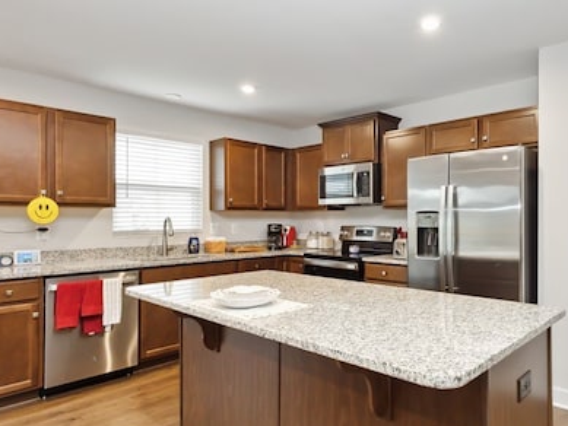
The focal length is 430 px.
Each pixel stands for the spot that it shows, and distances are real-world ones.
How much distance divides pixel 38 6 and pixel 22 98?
4.72 ft

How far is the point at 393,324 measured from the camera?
148cm

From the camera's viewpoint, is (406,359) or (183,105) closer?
(406,359)

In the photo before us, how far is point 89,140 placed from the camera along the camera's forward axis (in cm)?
391

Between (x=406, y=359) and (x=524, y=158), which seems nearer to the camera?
(x=406, y=359)

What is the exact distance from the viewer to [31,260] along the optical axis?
3.75m

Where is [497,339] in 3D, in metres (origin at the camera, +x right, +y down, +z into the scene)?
(0.65, 0.39, 1.23)

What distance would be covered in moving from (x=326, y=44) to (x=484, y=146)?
1.61 m

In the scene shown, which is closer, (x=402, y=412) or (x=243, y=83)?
(x=402, y=412)

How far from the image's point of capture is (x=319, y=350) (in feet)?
4.22

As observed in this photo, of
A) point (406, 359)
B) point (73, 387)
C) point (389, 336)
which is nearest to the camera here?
point (406, 359)

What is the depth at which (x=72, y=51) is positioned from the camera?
11.0 feet

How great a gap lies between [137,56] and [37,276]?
1.71 metres

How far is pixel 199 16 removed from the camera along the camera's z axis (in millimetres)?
2679

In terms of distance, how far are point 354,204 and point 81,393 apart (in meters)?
2.94

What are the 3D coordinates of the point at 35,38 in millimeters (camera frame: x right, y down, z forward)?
(-1596, -1147, 3142)

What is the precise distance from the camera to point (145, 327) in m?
3.79

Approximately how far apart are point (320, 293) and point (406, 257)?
1.96 metres

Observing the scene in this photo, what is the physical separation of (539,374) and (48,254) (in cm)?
380

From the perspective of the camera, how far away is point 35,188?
367 centimetres

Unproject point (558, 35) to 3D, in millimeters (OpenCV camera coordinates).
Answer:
(1809, -1173, 2606)

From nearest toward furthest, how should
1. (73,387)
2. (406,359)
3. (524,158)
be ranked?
1. (406,359)
2. (524,158)
3. (73,387)

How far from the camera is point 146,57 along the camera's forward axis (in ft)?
11.1
